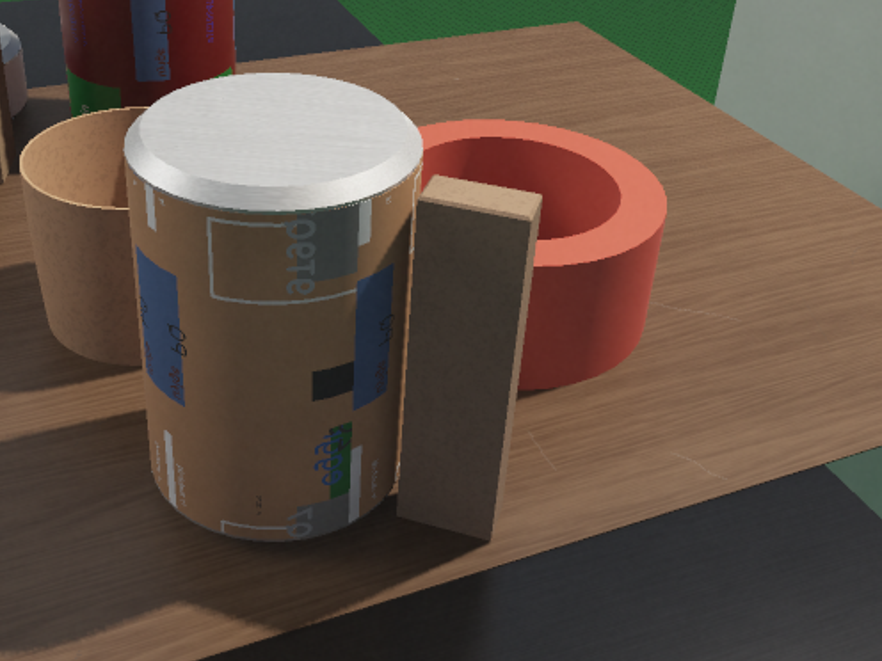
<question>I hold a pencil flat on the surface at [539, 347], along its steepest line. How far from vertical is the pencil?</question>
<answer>0 deg.</answer>
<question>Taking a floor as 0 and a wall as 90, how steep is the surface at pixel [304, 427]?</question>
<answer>90 deg.</answer>
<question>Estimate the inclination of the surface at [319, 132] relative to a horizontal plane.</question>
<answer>0 deg.</answer>
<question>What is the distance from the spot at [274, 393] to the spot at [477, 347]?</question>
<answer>5.1 cm.</answer>
